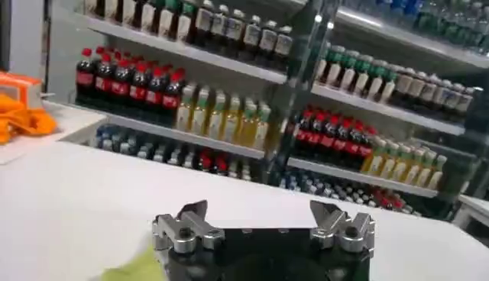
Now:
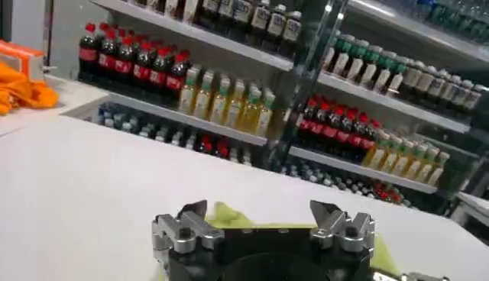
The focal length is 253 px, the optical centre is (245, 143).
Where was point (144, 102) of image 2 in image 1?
[141, 122]
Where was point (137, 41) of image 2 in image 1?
[133, 63]
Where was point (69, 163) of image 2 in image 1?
[68, 190]
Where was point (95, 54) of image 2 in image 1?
[91, 78]
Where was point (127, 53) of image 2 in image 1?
[123, 75]
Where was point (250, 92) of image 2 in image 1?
[246, 107]
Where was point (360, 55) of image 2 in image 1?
[351, 65]
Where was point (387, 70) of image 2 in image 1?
[379, 78]
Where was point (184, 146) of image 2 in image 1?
[182, 163]
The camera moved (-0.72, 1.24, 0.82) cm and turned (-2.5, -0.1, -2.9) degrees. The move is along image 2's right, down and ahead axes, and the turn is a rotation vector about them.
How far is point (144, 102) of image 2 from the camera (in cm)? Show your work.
Same point in image 1: (141, 122)
Lens distortion: small
Without the rotation = (141, 122) rotated by (2.5, 0.1, 2.9) degrees = (142, 106)
Disparity in y = 106 - 102 = 4 px, too small to triangulate
Depth by eye ≈ 106.7 cm
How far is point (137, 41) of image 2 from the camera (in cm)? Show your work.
Same point in image 1: (133, 63)
Lens distortion: small
Without the rotation = (133, 63) rotated by (2.5, 0.1, 2.9) degrees = (136, 45)
Disparity in y = 45 - 41 = 4 px, too small to triangulate
Depth by eye ≈ 108.5 cm
